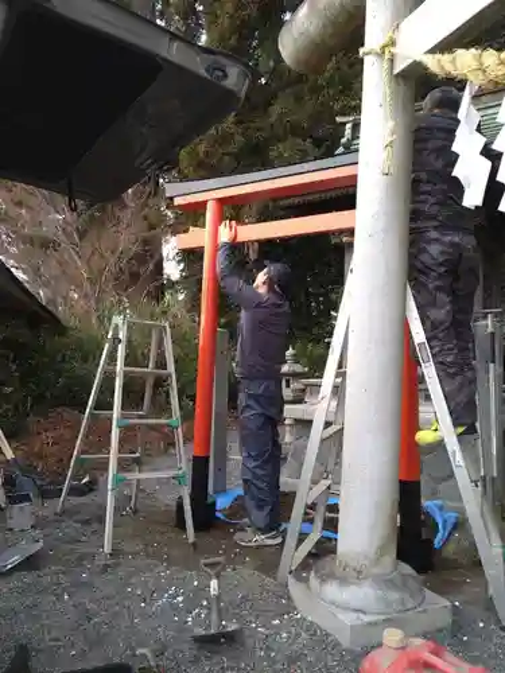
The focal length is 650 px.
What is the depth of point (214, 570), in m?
2.848
